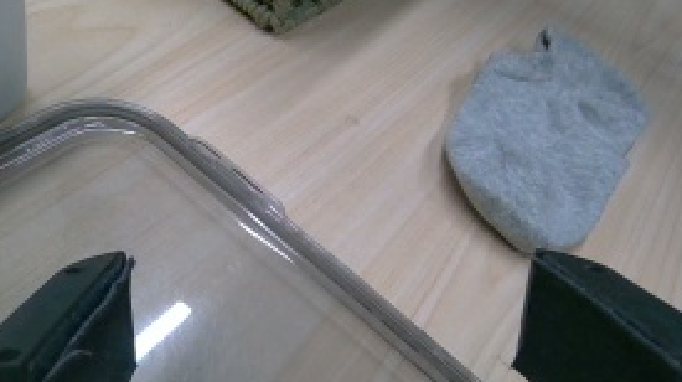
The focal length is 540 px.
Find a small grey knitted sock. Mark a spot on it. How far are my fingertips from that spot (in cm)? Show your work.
Where the fingertips would meet: at (322, 283), depth: about 11.4 cm
Small grey knitted sock: at (551, 120), depth: about 24.6 cm
Ahead = object depth - fingertip depth = 24.6 - 11.4 = 13.2 cm
Right of the fingertips: about 11.7 cm
Down from the fingertips: about -6.6 cm
Straight-line distance = sqrt(ahead^2 + right^2 + down^2) = sqrt(13.2^2 + 11.7^2 + (-6.6)^2) = 18.8 cm
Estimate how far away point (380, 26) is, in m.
0.261
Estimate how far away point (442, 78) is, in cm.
25.2
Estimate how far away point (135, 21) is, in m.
0.213
